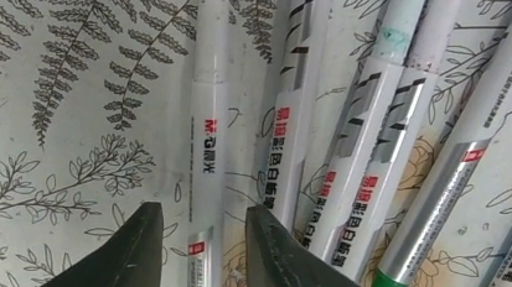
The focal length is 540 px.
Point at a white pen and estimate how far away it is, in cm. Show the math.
Location: (371, 93)
Edge pixels: (349, 93), (388, 105)
Span in the image = √((388 - 349)² + (105 - 93)²) = 41 px
Physical span ≈ 1.1 cm
Depth = focal length × physical span / span in the image = 540 × 1.1 / 41 = 14.5 cm
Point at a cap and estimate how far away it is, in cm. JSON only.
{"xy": [389, 285], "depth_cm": 16.1}
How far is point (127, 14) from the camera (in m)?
0.141
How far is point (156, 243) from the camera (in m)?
0.137
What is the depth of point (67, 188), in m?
0.156
